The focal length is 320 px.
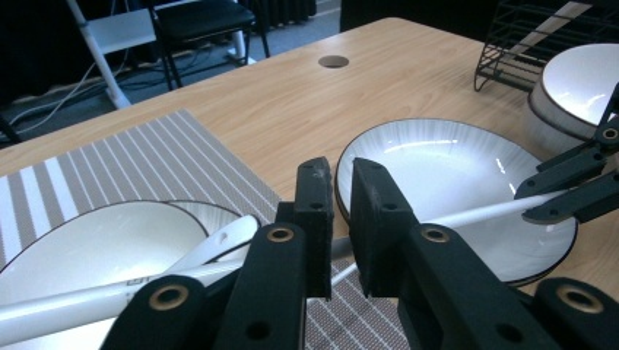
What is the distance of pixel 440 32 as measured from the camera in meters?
0.595

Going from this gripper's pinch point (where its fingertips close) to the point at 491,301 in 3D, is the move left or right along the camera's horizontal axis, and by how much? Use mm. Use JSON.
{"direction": "right", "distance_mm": 19}

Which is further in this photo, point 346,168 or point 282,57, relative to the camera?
point 282,57

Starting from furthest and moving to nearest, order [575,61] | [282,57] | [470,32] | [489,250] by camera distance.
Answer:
1. [470,32]
2. [282,57]
3. [575,61]
4. [489,250]

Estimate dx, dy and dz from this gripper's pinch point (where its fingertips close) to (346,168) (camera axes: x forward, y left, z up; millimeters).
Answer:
(165, -23, 13)

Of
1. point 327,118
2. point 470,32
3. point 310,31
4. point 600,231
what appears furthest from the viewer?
point 310,31

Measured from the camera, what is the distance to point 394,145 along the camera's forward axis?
313 millimetres

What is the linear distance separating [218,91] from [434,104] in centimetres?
29.6

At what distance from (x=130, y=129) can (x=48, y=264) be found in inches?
9.62

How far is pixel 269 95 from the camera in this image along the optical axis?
0.437 meters

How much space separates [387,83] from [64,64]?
1.916 meters

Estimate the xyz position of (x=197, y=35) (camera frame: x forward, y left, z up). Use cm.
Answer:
(121.3, 42.7, 53.9)

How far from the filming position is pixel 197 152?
34.9cm

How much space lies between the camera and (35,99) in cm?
165.9

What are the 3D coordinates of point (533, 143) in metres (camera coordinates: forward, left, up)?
(0.284, -0.203, 0.029)

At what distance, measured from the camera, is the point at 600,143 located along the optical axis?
14.1cm

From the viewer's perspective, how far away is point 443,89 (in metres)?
0.439

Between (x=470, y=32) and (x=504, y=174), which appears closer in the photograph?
(x=504, y=174)

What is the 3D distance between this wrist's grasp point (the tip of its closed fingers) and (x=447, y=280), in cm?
6.0

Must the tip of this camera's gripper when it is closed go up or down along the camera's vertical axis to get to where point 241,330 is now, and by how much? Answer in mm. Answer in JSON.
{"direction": "down", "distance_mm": 16}

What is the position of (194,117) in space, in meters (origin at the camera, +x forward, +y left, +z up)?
(0.402, 0.145, 0.074)

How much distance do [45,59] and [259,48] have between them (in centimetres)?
114.6

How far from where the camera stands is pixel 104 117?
0.407 meters

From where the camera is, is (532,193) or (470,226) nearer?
(532,193)

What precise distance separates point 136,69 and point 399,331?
6.874 feet

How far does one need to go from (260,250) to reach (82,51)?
2.133 m

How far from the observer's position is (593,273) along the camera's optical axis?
0.235m
